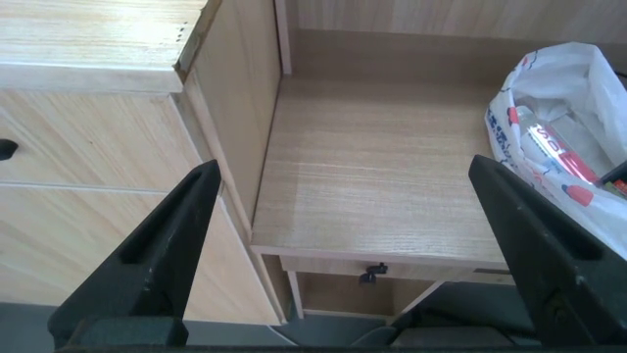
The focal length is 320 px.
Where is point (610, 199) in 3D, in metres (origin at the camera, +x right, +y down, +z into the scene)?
(0.327, 0.020, 0.353)

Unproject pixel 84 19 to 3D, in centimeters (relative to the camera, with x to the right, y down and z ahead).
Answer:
(-15.4, -10.9, 21.6)

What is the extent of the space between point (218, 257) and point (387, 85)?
39.9 centimetres

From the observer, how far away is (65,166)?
0.280 m

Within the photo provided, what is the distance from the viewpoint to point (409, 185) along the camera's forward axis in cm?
45.4

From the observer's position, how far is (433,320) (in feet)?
3.360

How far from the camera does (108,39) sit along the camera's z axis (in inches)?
7.99

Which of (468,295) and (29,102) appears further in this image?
(468,295)

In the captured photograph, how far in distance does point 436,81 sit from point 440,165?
0.191m

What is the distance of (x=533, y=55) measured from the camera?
18.85 inches

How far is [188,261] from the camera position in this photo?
0.322 ft

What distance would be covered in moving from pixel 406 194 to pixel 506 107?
7.26 inches

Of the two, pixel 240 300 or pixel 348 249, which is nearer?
pixel 348 249

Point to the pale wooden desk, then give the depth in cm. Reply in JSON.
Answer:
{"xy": [381, 186], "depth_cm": 45.3}

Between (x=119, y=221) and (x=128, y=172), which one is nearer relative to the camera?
(x=128, y=172)

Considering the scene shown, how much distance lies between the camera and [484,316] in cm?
103.5

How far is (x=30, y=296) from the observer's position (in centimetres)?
74.9

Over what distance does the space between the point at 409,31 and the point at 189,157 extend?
56.5 cm
